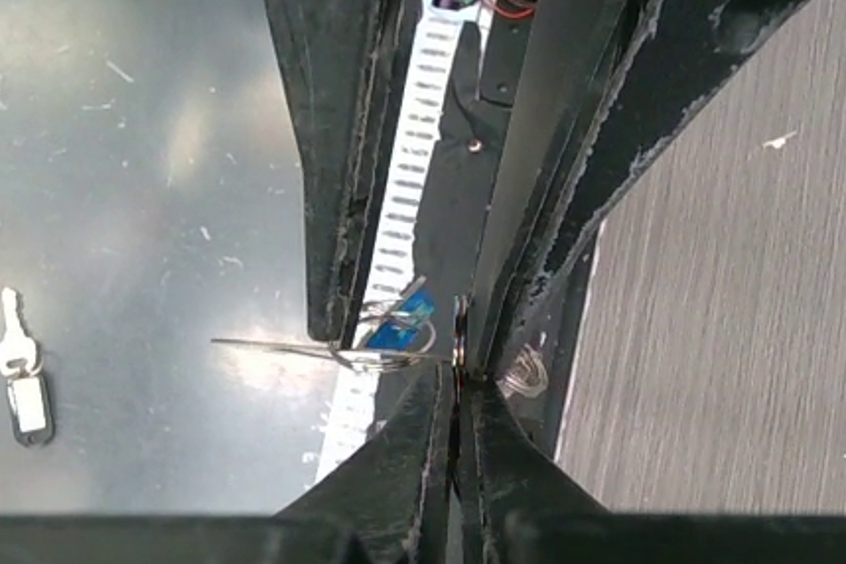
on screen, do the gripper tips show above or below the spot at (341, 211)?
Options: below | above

below

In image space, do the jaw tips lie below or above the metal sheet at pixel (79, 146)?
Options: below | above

below

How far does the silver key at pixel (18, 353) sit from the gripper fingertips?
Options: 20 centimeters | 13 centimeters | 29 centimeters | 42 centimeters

42 centimeters

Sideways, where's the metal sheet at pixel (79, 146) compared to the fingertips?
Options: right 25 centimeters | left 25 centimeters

left 25 centimeters

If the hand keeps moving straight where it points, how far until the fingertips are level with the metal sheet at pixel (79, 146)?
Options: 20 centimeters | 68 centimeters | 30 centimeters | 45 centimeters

30 centimeters

